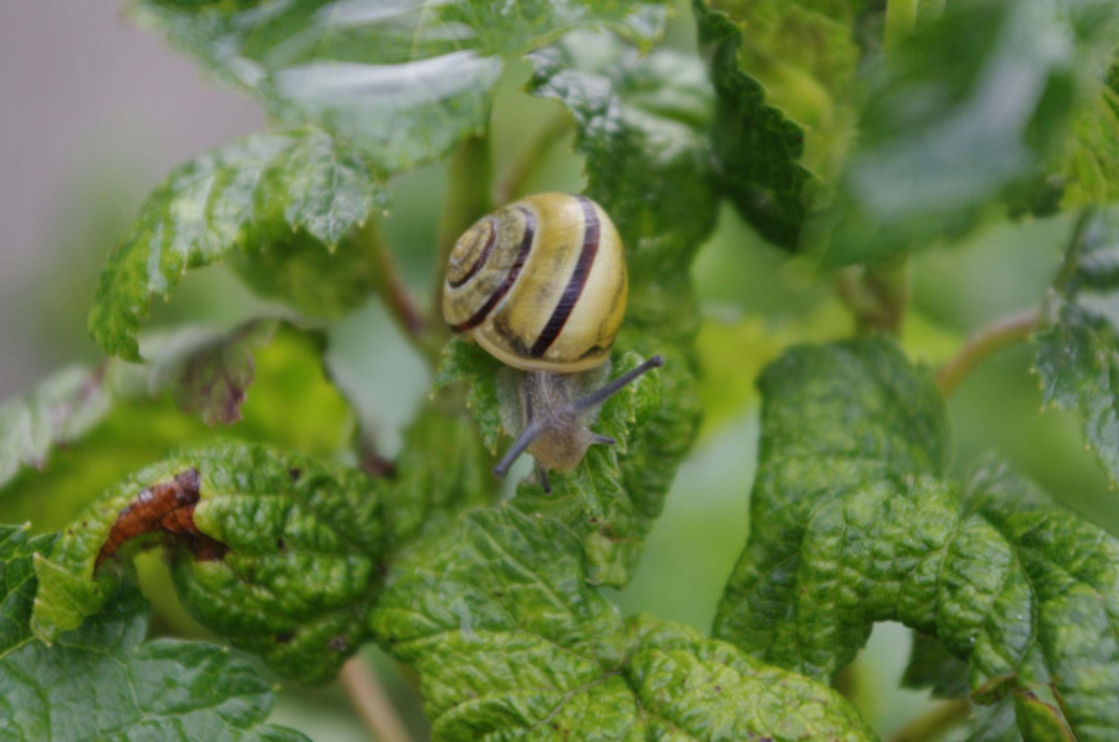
Is the curled leaf near x=235, y=553 small enough across to fit a 1 centimetre opening? (Y/N)
N
How far away from the viewer does the curled leaf near x=235, y=553 sit?
Approximately 17.8 centimetres
how far away is the green leaf near x=663, y=251 from the camera in this shot
Approximately 19.7 centimetres
Please report the distance between the lens and the snail shell near x=540, y=284.
Approximately 19.3 centimetres
Width across the snail shell near x=540, y=284, please.
Approximately 2.0 centimetres
